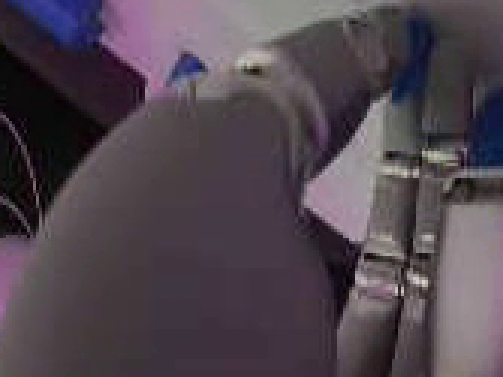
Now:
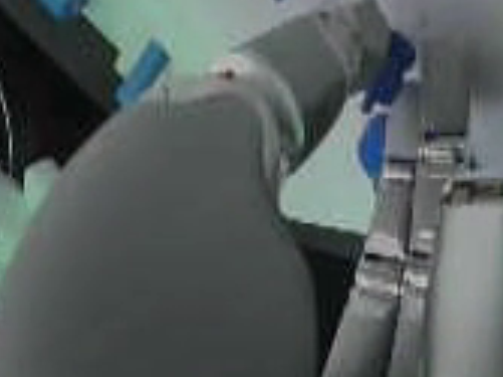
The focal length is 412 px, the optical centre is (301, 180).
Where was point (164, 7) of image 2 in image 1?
[195, 8]
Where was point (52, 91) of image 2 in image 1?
[86, 144]
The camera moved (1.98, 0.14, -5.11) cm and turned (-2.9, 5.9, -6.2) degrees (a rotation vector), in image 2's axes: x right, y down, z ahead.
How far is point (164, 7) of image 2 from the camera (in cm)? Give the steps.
In image 1: (195, 8)
Lens distortion: too large to triangulate
Depth ≈ 22.1 cm
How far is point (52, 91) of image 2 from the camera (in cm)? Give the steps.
In image 1: (86, 144)
Lens distortion: too large to triangulate
Depth ≈ 83.9 cm
